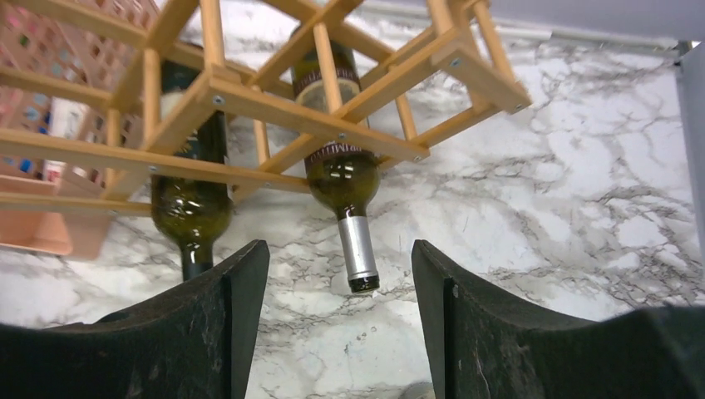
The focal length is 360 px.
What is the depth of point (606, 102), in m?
0.489
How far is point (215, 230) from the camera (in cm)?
34.1
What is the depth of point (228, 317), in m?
0.100
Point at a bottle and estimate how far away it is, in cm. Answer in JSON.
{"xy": [341, 165], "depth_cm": 34.0}
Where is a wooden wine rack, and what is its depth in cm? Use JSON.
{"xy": [234, 89], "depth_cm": 21.9}
